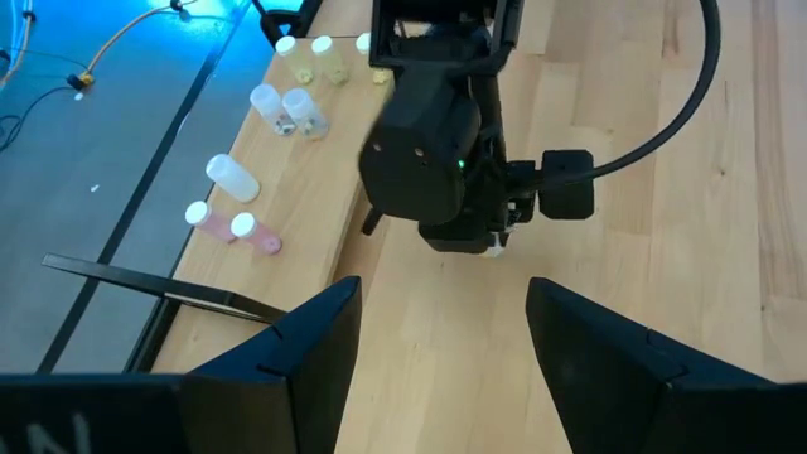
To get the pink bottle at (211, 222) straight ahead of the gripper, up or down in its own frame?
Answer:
Down.
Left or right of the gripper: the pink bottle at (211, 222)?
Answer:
Left.
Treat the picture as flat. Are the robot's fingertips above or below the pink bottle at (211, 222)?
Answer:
Below.
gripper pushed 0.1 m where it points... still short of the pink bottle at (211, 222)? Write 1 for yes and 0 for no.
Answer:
1
